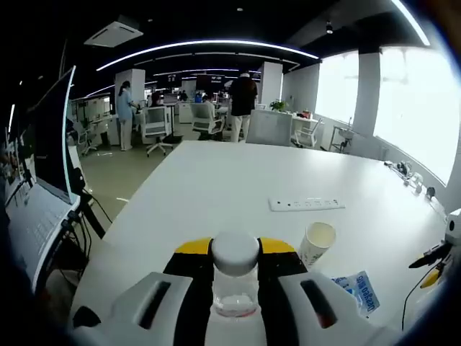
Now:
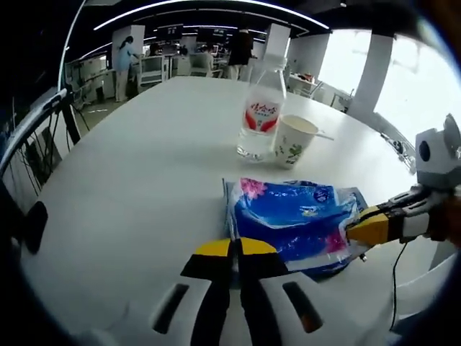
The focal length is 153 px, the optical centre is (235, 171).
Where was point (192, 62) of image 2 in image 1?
[194, 112]
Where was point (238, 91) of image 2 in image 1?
[250, 163]
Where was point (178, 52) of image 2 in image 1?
[179, 97]
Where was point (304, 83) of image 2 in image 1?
[303, 121]
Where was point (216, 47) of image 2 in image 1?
[215, 94]
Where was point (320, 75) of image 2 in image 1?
[316, 108]
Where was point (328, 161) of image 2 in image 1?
[341, 240]
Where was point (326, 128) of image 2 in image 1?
[337, 193]
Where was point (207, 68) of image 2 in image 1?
[209, 118]
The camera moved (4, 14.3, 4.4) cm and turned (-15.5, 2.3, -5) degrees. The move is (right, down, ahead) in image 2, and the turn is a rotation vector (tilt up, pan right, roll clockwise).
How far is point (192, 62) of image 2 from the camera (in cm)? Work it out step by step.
Match in image 1: (194, 112)
Lens distortion: too large to triangulate
Depth by eye ≈ 209.5 cm
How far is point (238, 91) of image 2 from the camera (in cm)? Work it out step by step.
Match in image 1: (250, 163)
Lens distortion: too large to triangulate
Depth by eye ≈ 61.8 cm
